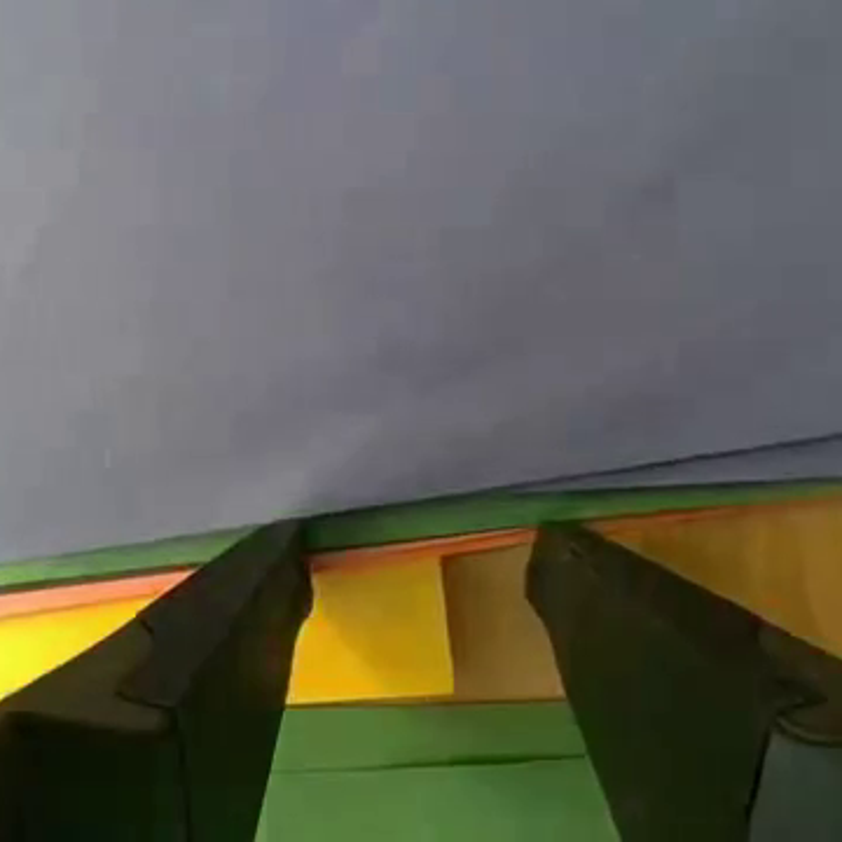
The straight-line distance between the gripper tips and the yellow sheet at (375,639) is 1.4 cm.
